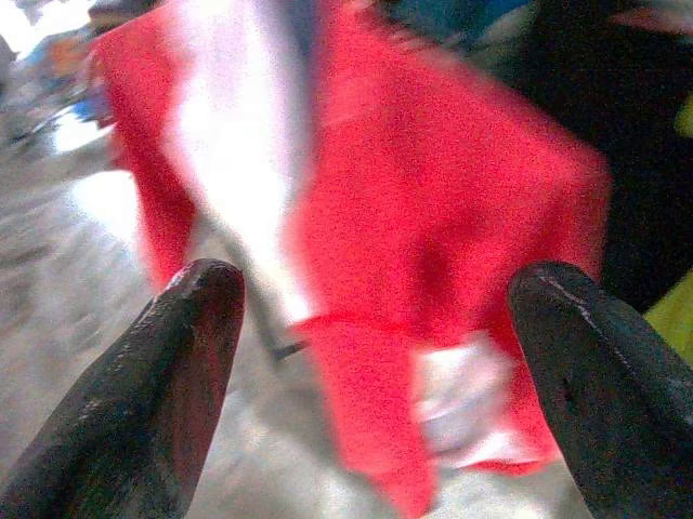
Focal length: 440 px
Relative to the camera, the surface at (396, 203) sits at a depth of 11.2 in.
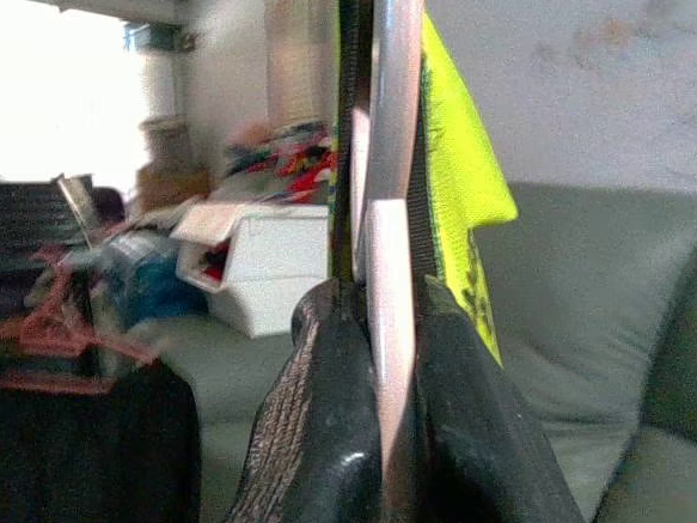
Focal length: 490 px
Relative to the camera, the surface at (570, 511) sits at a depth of 2.2 in.
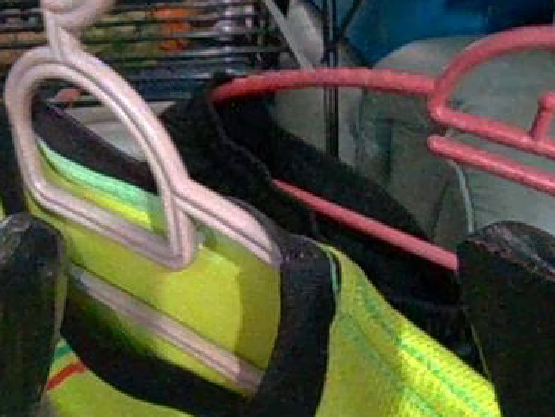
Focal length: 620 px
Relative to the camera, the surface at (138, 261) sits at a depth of 7.3 in.
